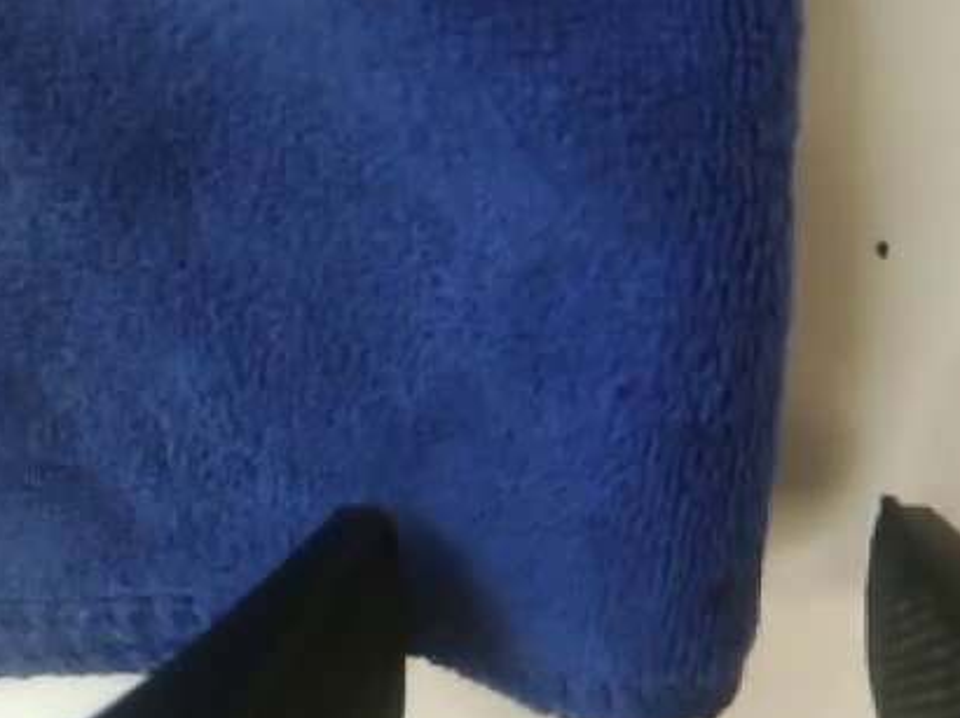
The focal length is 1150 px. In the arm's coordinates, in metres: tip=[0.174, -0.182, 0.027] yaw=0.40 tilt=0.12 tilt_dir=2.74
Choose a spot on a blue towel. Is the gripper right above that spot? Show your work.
Blue towel: pixel (333, 118)
Going straight down, the gripper lands at: (634, 589)
Error right in the image ≈ -0.031 m
Error up in the image ≈ 0.048 m
Image right, in the arm's axes = (cos(yaw), sin(yaw)) = (cos(0.40), sin(0.40)) = (0.921, 0.389)
Image up, in the arm's axes = (-sin(yaw), cos(yaw)) = (-0.389, 0.921)
Move = error right · image right + error up · image up = -0.031 · (0.921, 0.389) + 0.048 · (-0.389, 0.921) = (-0.047, 0.032) m
Target = tip + move = (0.174, -0.182) + (-0.047, 0.032) = (0.127, -0.150) m
Distance to move = √((-0.047)² + 0.032²) = 0.057 m
Lined up (within 0.02 m)? 0.057 ≥ 0.02, so no
